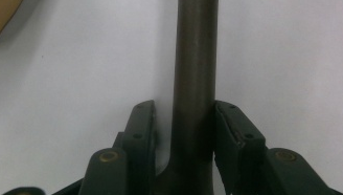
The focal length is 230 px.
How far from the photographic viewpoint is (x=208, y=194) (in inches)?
3.38

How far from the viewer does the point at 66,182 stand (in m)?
0.104

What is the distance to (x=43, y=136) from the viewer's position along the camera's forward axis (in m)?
0.106

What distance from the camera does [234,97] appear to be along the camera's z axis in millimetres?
117

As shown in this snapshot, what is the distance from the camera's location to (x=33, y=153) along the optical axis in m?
0.104

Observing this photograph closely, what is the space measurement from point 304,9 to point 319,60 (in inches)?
1.12

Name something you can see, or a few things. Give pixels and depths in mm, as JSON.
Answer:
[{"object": "dark tool handle", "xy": [194, 75], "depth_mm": 91}]

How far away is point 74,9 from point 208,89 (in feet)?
0.265

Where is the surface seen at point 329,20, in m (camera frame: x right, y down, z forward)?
(0.086, -0.042, 0.127)

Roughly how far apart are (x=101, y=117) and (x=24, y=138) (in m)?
0.038

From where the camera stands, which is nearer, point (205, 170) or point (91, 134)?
point (205, 170)

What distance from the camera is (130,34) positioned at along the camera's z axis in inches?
4.60

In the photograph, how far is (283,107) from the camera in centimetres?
11.8

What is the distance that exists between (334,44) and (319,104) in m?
0.034

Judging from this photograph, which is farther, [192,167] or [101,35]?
[101,35]

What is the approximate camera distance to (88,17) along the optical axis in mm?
116

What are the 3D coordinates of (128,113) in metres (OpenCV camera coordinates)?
(-0.021, 0.008, 0.111)
